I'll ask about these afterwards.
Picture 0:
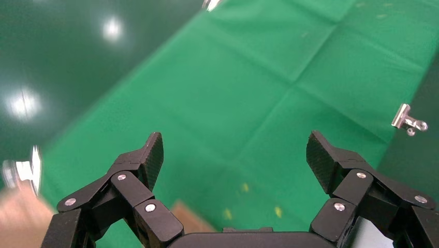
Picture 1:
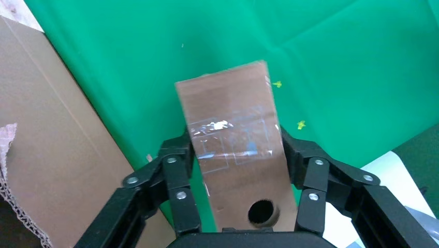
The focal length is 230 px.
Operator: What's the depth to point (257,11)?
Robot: 27.9 cm
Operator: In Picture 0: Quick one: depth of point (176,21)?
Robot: 56.4 cm
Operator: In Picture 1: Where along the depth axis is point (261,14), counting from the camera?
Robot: 28.0 cm
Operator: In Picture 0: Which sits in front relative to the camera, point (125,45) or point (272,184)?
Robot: Point (272,184)
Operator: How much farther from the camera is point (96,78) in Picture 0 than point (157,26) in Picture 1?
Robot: 23.0 cm
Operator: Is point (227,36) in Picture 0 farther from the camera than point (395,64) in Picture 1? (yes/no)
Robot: Yes
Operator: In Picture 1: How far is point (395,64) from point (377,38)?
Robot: 4.5 cm
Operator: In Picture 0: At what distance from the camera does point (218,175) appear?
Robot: 42.6 cm
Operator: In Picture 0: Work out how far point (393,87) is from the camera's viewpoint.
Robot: 53.0 cm
